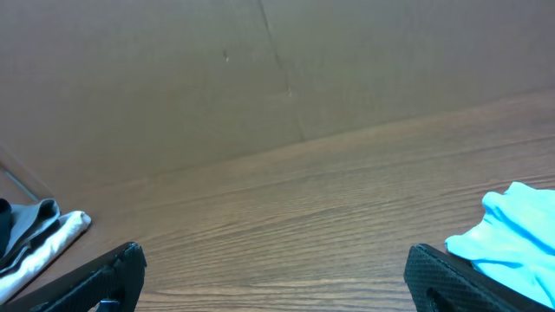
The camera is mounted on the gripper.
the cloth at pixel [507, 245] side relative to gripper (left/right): right
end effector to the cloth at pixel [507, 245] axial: 13 cm
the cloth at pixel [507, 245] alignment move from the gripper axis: right by 21 cm, down by 11 cm
